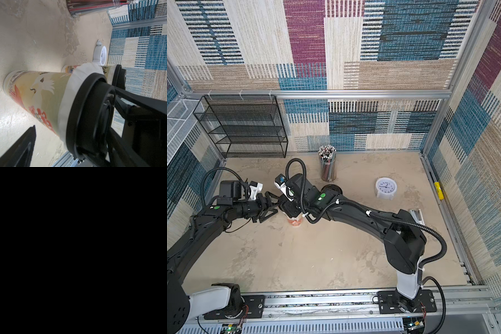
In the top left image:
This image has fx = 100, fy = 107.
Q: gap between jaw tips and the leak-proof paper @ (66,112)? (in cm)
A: 2.3
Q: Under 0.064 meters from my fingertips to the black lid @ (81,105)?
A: yep
